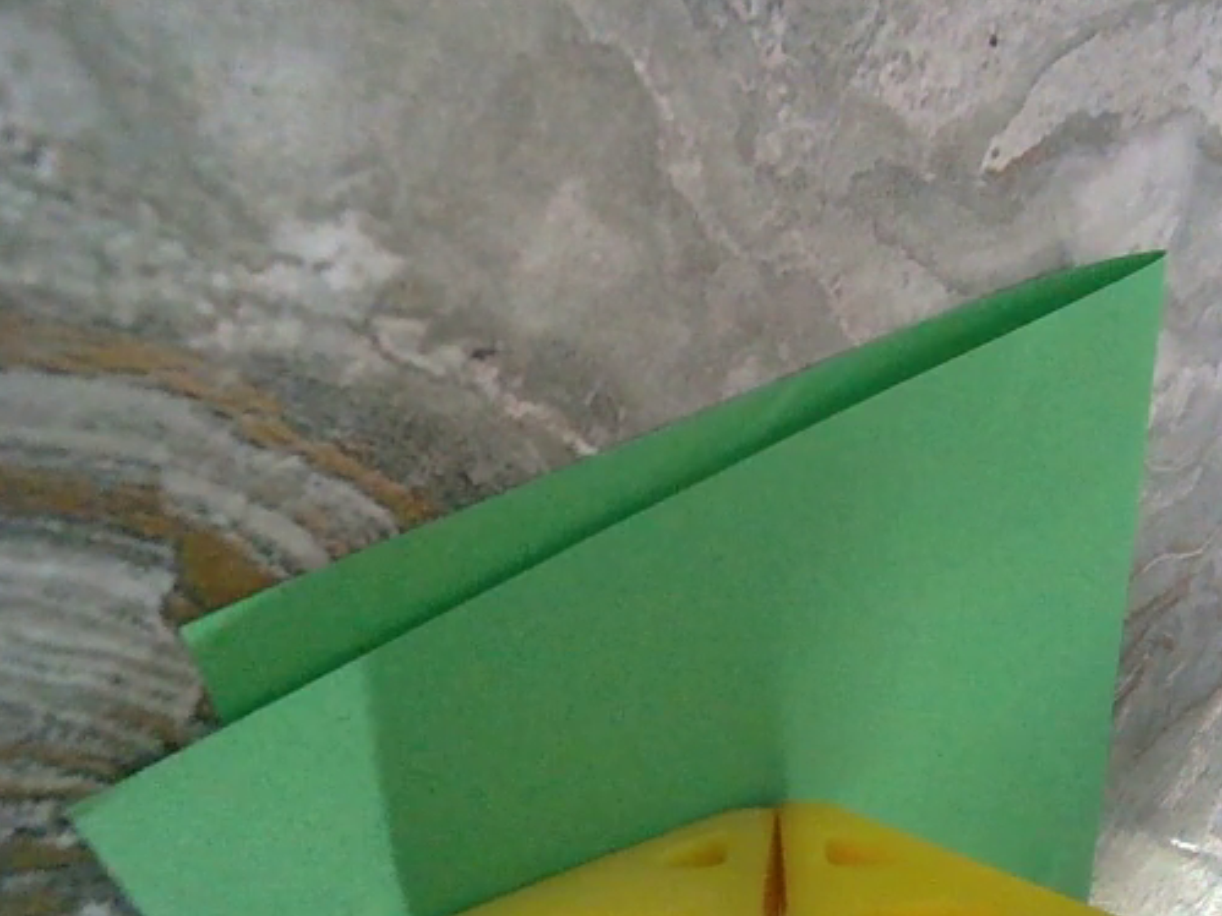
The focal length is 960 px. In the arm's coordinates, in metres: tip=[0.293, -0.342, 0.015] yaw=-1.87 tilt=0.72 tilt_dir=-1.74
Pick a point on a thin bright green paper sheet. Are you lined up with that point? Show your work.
Thin bright green paper sheet: pixel (843, 586)
Spot straight below the gripper: (765, 855)
Offset right in the image ≈ 0.008 m
Offset up in the image ≈ 0.026 m
Image right, in the arm's axes = (cos(yaw), sin(yaw)) = (cos(-1.87), sin(-1.87)) = (-0.295, -0.956)
Image up, in the arm's axes = (-sin(yaw), cos(yaw)) = (0.956, -0.295)
Move = offset right × image right + offset up × image up = 0.008 × (-0.295, -0.956) + 0.026 × (0.956, -0.295) = (0.022, -0.015) m
Target = tip + move = (0.293, -0.342) + (0.022, -0.015) = (0.315, -0.357) m
Length of the move = √(0.022² + (-0.015)²) = 0.027 m
Lined up (within 0.02 m)? 0.027 ≥ 0.02, so no
